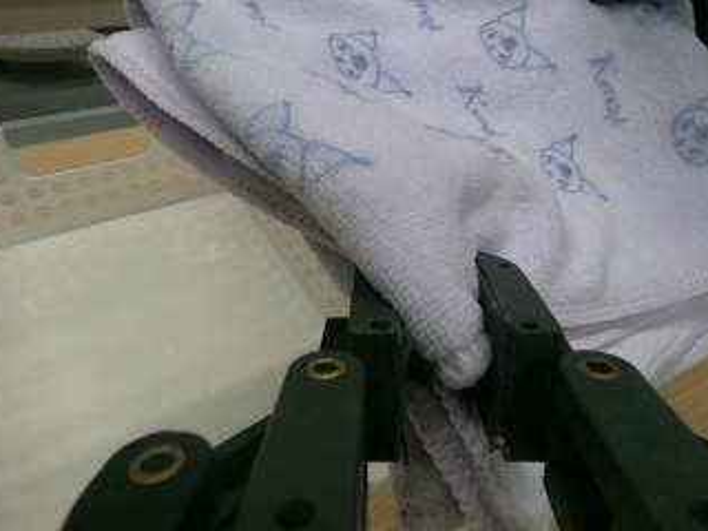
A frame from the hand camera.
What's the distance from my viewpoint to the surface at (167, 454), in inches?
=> The depth is 2.4 inches.
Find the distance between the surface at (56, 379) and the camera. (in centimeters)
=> I'd say 27.6 centimeters.
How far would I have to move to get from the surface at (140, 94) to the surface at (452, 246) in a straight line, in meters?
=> I get 0.081 meters.
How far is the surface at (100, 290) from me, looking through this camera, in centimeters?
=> Roughly 32.3 centimeters.
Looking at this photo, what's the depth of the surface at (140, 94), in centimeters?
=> The camera is 11.5 centimeters from the surface at (140, 94).
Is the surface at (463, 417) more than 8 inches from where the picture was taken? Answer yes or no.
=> No.
